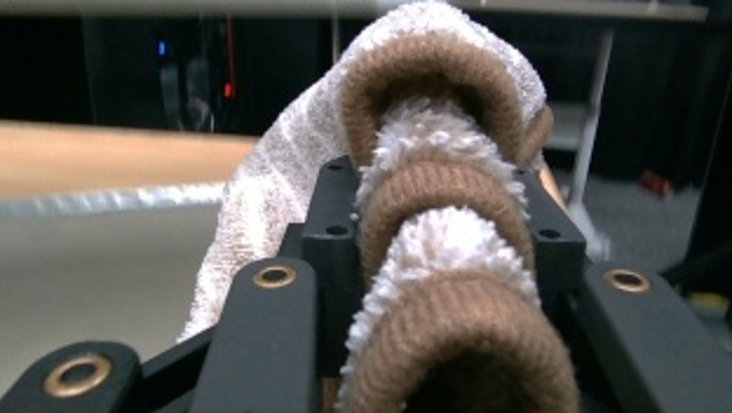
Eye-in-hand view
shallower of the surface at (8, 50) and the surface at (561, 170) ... the surface at (8, 50)
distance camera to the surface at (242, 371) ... 0.06m
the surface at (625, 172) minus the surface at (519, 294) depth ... 1.97m
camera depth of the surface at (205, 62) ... 2.00m
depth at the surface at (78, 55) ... 1.42m
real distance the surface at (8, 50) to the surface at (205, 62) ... 0.71m
